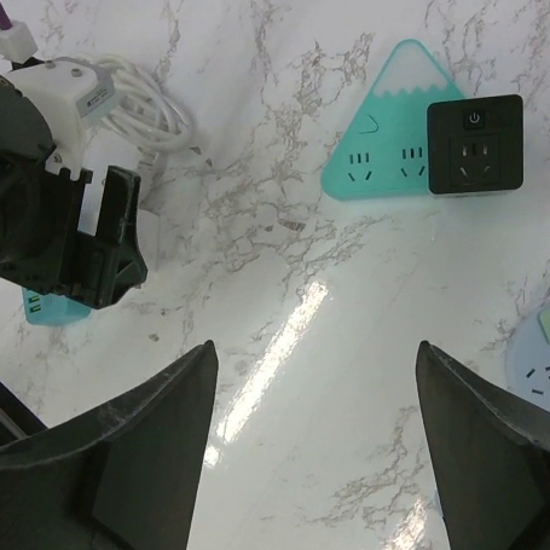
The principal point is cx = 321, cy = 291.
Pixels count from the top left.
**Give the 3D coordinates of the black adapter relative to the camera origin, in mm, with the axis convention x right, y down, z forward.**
(98, -100, 300)

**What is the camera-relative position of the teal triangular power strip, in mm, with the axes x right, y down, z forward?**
(45, -104, 374)

